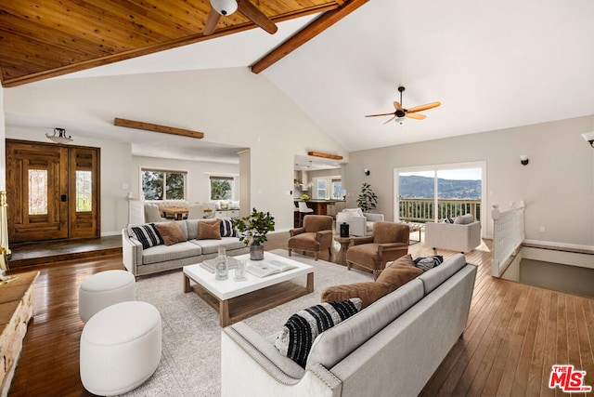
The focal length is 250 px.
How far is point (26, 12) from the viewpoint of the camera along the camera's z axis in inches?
90.0

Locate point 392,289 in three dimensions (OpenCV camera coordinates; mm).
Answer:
(632, 605, 1675)

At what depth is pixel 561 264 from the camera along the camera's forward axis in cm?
515

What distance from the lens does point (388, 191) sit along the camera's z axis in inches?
331

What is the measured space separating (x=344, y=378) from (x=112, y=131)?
584cm

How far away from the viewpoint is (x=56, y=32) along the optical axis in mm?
2609

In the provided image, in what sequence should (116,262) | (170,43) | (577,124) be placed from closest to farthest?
(170,43) → (116,262) → (577,124)

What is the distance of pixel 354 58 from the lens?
5203 millimetres

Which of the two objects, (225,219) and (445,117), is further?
(445,117)

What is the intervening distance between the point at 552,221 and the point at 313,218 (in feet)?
17.7

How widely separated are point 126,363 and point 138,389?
0.23 metres

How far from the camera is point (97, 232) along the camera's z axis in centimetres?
579

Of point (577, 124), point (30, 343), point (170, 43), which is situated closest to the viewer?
point (30, 343)

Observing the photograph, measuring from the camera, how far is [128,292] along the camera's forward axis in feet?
8.16

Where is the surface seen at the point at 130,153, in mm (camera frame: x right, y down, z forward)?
(-4086, -1093, 6180)

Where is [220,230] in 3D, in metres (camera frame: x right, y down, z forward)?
(-1.42, 0.59, 4.67)

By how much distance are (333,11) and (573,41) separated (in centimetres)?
367

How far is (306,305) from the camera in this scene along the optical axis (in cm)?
279

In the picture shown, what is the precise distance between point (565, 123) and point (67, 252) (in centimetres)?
1018

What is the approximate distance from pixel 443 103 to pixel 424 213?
11.3ft

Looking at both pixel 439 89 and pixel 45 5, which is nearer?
pixel 45 5

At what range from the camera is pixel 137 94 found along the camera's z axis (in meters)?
4.79

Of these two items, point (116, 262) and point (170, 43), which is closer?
point (170, 43)
